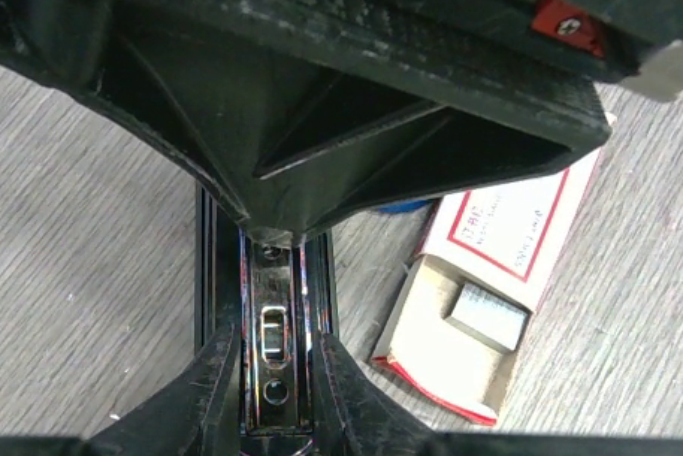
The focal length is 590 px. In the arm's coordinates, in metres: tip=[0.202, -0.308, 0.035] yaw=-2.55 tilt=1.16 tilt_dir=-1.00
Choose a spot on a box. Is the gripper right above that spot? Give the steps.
Box: pixel (493, 241)
Spot straight below the gripper: (273, 341)
Offset right in the picture ≈ 0.063 m
Offset up in the picture ≈ 0.030 m
Picture right, in the arm's axes = (cos(yaw), sin(yaw)) = (cos(-2.55), sin(-2.55)) = (-0.830, -0.558)
Picture up, in the arm's axes = (-sin(yaw), cos(yaw)) = (0.558, -0.830)
Move = offset right × picture right + offset up × picture up = 0.063 × (-0.830, -0.558) + 0.030 × (0.558, -0.830) = (-0.036, -0.060) m
Goal = tip + move = (0.202, -0.308) + (-0.036, -0.060) = (0.166, -0.368) m
Length of the move = √((-0.036)² + (-0.060)²) = 0.070 m
Lined up (within 0.02 m)? 0.070 ≥ 0.02, so no
